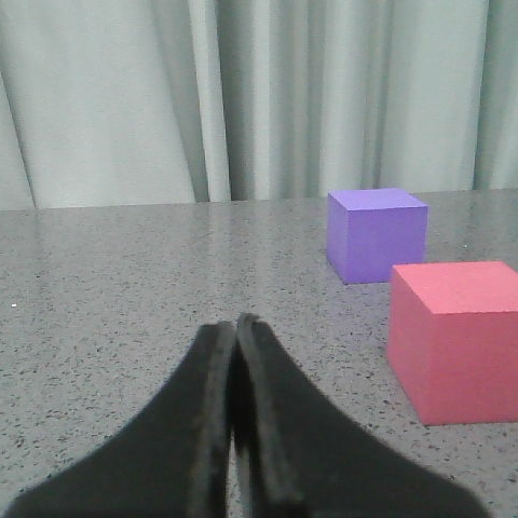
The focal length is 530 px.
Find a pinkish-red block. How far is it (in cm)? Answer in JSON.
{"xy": [475, 337], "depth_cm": 23.6}
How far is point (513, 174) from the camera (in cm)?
67.3
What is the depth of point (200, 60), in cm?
59.5
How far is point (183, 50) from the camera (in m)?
0.610
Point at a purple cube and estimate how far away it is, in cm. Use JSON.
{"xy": [377, 226], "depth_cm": 39.3}
